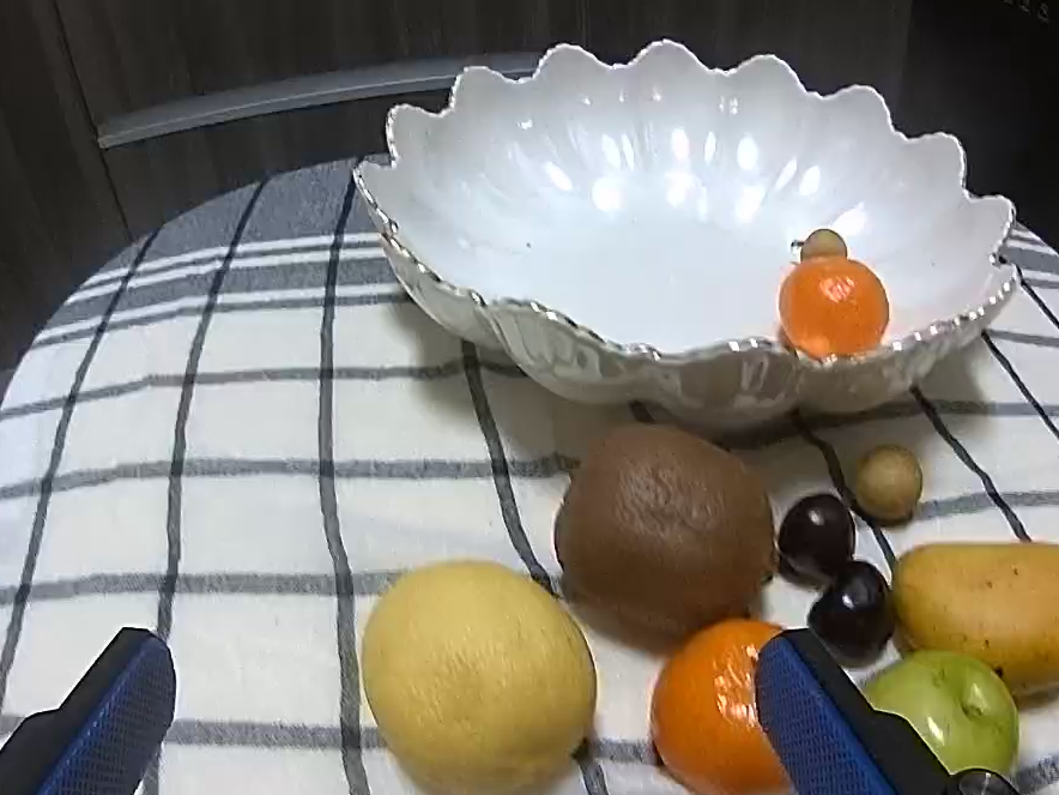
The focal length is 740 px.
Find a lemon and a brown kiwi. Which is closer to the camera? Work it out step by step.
Lemon: pixel (477, 676), depth ≈ 15.1 cm
Brown kiwi: pixel (660, 532), depth ≈ 18.3 cm
Comparison: 15.1 < 18.3
Closer to the camera: lemon
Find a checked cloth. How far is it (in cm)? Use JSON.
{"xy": [235, 479], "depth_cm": 26.5}
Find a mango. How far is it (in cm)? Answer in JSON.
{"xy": [996, 604], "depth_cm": 16.4}
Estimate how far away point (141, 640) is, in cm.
9.7
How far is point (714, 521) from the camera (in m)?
0.184
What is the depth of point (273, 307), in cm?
34.5
